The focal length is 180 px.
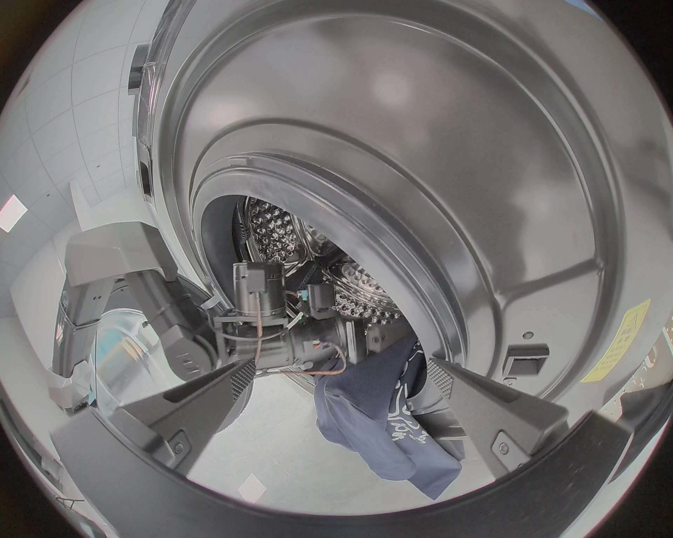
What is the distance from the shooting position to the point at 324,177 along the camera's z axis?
6.3cm

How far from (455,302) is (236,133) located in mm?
129

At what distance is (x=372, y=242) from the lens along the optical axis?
65 mm

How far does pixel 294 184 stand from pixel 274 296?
0.126 m

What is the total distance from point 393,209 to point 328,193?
2.4cm

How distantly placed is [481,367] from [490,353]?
1.3cm

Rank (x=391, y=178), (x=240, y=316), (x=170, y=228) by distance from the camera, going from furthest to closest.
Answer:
(x=170, y=228), (x=240, y=316), (x=391, y=178)

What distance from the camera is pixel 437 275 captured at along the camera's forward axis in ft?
0.202

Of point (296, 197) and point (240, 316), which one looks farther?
point (240, 316)

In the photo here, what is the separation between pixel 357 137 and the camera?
0.159 ft

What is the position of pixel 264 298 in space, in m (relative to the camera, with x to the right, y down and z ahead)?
(-0.068, 0.028, 0.163)

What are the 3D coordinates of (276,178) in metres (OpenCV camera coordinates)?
(-0.026, -0.038, 0.071)

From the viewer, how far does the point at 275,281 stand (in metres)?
0.173

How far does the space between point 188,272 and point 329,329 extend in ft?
1.025

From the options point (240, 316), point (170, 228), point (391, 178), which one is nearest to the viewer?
point (391, 178)

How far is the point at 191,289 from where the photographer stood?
0.892 ft

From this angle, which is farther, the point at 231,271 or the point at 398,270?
the point at 231,271

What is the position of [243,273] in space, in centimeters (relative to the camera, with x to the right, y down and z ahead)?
(-8.6, 0.5, 15.7)

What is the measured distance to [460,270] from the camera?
0.057 meters

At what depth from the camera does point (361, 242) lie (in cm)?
6.7

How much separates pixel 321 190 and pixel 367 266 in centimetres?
3.4

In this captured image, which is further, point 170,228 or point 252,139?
point 170,228

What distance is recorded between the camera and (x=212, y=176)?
93 mm
